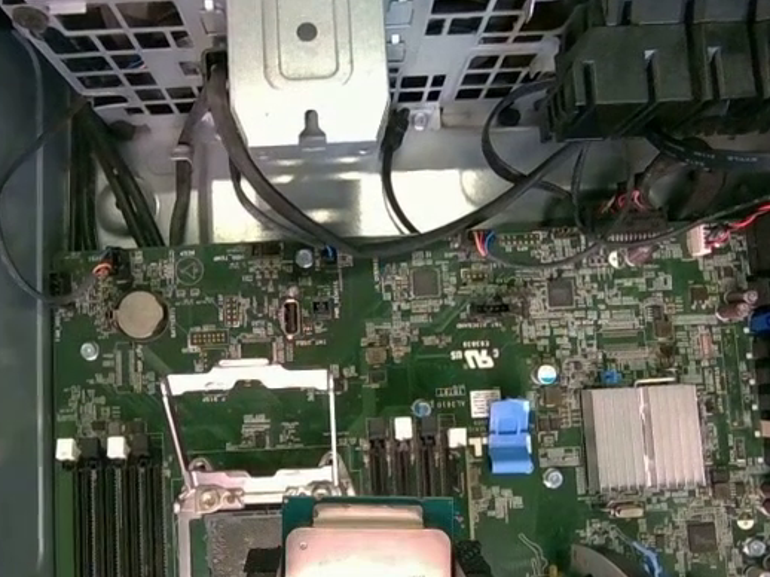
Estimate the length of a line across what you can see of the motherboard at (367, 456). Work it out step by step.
True size ~ 29.1 cm
Edge pixels: (57, 456), (761, 456)
Apparent size = 761 - 57 = 704 px
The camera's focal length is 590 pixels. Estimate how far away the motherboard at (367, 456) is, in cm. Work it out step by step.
Depth = focal length * true size / apparent size = 590 * 29.1 / 704 = 24.4 cm
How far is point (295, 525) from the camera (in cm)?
15.2
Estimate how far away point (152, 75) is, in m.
0.234
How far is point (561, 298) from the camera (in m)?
0.254
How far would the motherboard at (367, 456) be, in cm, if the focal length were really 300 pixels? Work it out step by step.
Depth = focal length * true size / apparent size = 300 * 29.1 / 704 = 12.4 cm
